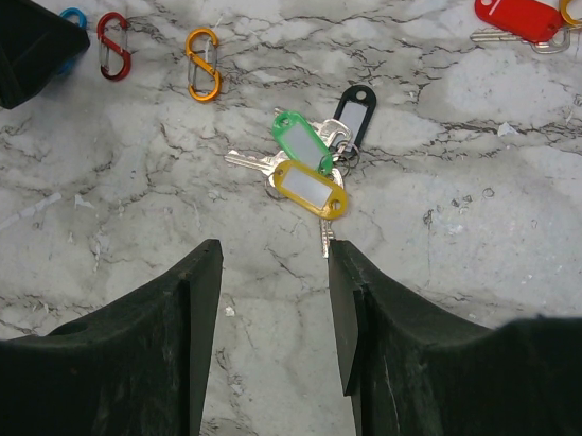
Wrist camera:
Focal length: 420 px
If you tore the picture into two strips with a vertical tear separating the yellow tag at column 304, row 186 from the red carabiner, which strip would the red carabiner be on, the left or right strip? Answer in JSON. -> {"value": "left"}
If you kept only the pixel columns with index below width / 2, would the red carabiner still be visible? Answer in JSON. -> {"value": "yes"}
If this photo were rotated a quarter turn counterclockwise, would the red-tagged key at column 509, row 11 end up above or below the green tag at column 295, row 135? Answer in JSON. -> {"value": "above"}
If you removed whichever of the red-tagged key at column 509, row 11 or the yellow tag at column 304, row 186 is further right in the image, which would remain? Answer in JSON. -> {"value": "the yellow tag"}
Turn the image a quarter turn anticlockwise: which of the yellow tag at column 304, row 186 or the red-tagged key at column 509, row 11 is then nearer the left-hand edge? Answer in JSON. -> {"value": "the red-tagged key"}
